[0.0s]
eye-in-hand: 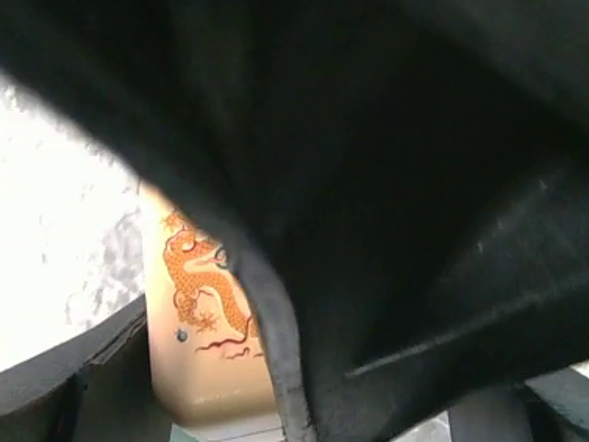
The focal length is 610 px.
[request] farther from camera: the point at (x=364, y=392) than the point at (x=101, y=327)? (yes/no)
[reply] No
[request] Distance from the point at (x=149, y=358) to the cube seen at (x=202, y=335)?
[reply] Approximately 0.015 m
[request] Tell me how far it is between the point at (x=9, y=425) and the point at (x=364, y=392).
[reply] Approximately 0.043 m
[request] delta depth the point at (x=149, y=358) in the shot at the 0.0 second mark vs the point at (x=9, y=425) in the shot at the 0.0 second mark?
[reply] Approximately 0.042 m
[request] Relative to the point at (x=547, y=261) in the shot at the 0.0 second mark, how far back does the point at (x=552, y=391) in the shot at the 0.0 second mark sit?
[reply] Approximately 0.021 m
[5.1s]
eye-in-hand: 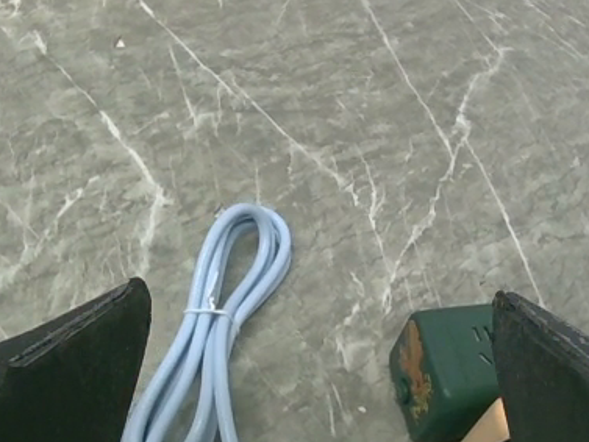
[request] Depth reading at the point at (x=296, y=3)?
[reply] Approximately 0.597 m
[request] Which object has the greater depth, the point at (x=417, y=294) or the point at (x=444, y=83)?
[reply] The point at (x=444, y=83)
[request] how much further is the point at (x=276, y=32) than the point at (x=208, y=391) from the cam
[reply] Approximately 0.256 m
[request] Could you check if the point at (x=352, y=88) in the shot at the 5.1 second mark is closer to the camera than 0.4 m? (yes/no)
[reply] No
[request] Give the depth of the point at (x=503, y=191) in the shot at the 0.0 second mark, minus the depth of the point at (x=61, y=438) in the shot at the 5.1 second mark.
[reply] -0.049 m
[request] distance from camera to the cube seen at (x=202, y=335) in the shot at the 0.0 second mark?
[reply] Approximately 0.105 m
